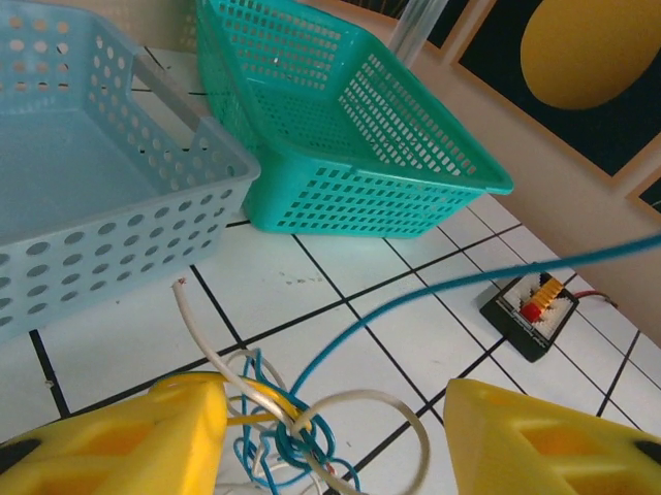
- Is the point at x=334, y=145 nearer than 30 inches to the camera or not?
Options: Yes | No
- Yes
- Quick one: the point at x=201, y=285 nearer the lens than the small black box @ x=529, y=307?
Options: Yes | No
- Yes
- Let me know the depth of the point at x=293, y=326.
Options: 11.5 inches | 5.3 inches
- 11.5 inches
- Estimate how far from the lens the point at x=265, y=259 is.
Options: 12.8 inches | 1.5 inches | 6.3 inches | 3.1 inches
- 12.8 inches
- From where the camera is, is the point at x=523, y=416 the more distant one compared to the point at x=443, y=137?
Options: No | Yes
- No
- distance from camera to the point at x=209, y=229?
Options: 16.0 inches | 10.4 inches | 6.8 inches
- 10.4 inches
- Let me check the distance from the point at x=443, y=137 to the small black box @ x=529, y=307.
Options: 7.8 inches | 15.8 inches
- 7.8 inches
